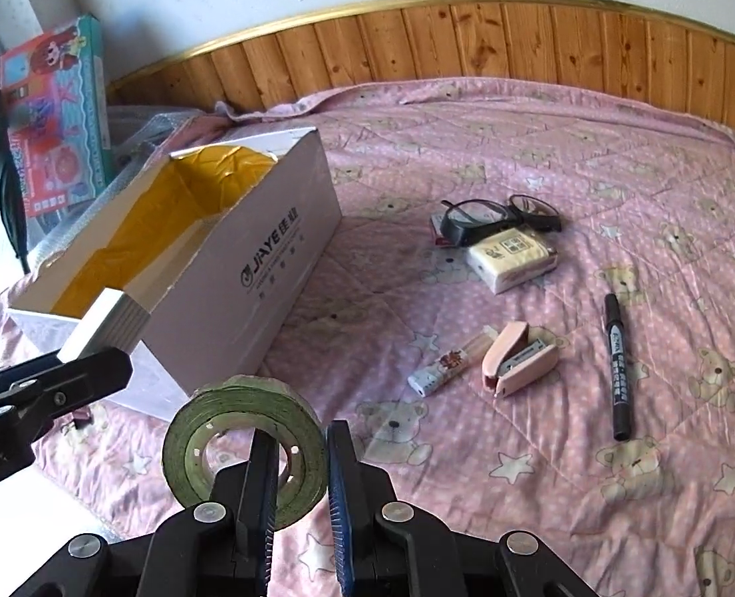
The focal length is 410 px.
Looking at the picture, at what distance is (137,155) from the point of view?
75.8 cm

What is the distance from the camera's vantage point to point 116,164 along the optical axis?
752 millimetres

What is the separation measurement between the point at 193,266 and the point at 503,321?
0.762 feet

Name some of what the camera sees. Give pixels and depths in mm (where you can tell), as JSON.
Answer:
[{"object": "pink stapler", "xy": [519, 359], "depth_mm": 268}, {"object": "lighter", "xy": [449, 369], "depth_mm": 281}, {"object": "black marker", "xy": [616, 365], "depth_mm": 253}, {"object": "green tape roll", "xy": [229, 439]}, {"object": "tissue pack", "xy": [509, 256], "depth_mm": 335}]

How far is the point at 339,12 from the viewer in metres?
0.628

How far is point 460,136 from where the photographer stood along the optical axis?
23.10 inches

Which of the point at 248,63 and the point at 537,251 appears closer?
the point at 537,251

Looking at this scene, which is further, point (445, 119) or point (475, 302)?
point (445, 119)

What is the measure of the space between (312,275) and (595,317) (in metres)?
0.265

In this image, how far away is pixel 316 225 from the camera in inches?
15.85

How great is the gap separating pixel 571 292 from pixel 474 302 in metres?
0.089

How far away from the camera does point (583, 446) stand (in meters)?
0.225

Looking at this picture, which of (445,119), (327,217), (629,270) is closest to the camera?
(629,270)

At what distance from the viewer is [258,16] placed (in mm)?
665

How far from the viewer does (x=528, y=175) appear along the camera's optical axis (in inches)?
18.15

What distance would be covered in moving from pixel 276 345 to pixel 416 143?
1.322 feet

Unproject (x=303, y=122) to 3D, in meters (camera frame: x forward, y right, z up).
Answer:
(0.729, -0.111, 0.339)

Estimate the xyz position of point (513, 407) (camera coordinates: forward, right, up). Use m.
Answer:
(0.257, 0.100, -0.070)
